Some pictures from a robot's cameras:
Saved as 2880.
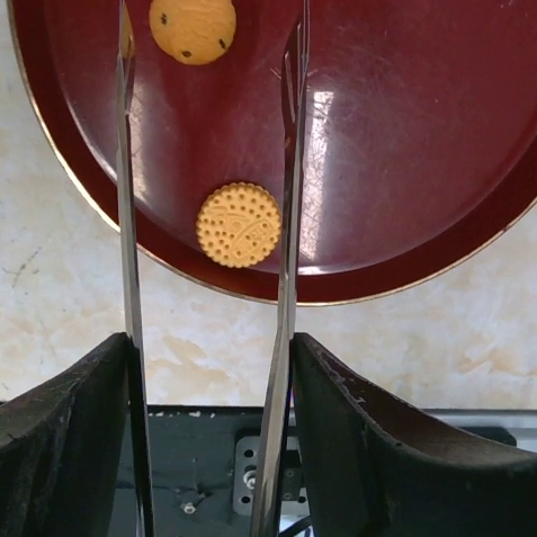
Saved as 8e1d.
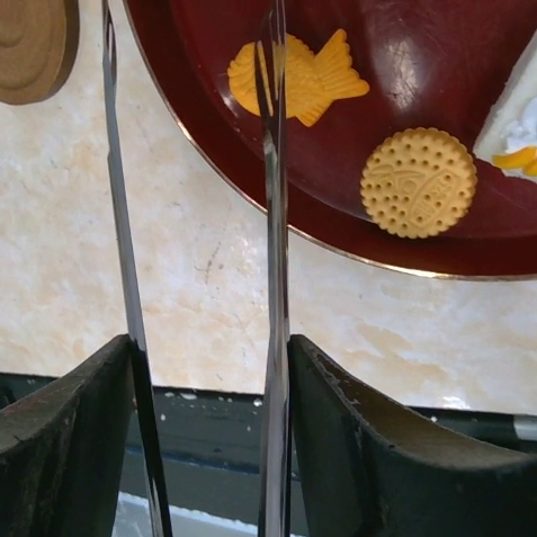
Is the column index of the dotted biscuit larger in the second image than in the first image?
yes
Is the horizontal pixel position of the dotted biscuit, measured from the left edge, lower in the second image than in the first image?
no
